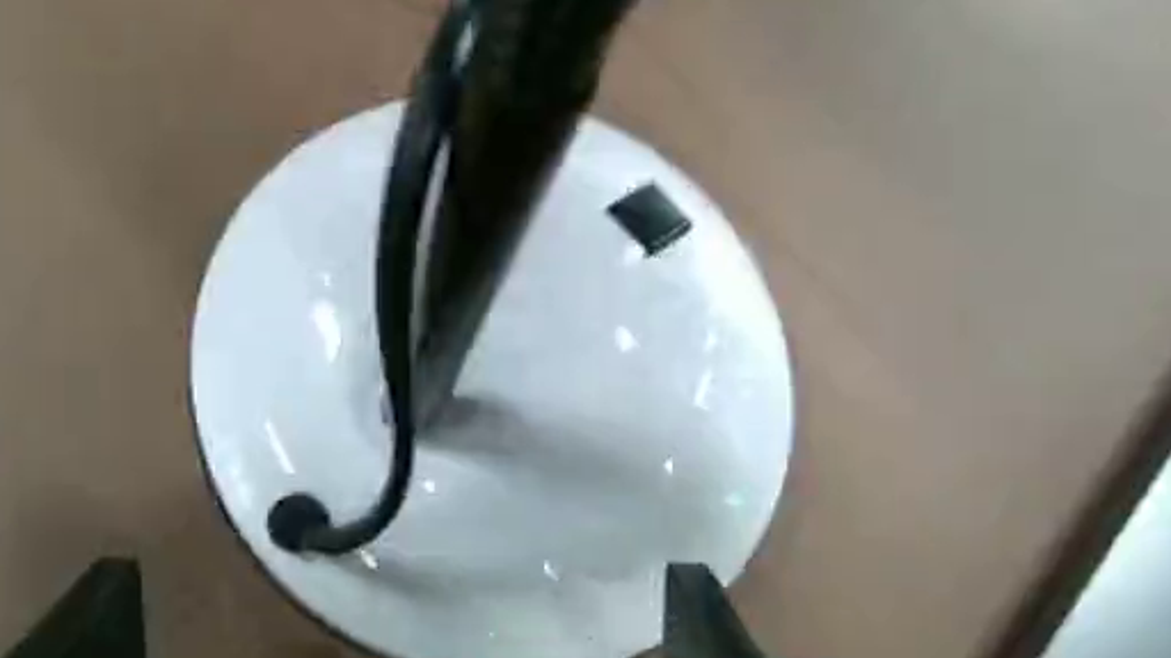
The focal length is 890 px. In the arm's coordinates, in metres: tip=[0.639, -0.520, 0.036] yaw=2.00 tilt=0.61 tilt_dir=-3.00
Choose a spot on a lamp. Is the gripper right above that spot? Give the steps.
Lamp: pixel (410, 645)
Going straight down, the gripper lands at: (393, 594)
Error right in the image ≈ 0.004 m
Error up in the image ≈ -0.010 m
Image right, in the arm's axes = (cos(yaw), sin(yaw)) = (cos(2.00), sin(2.00)) = (-0.416, 0.909)
Image up, in the arm's axes = (-sin(yaw), cos(yaw)) = (-0.909, -0.416)
Move = error right × image right + error up × image up = 0.004 × (-0.416, 0.909) + (-0.010) × (-0.909, -0.416) = (0.007, 0.008) m
New position = tip + move = (0.639, -0.520) + (0.007, 0.008) = (0.646, -0.512) m
Length of the move = √(0.007² + 0.008²) = 0.011 m
Lined up (within 0.02 m)? 0.011 < 0.02, so yes
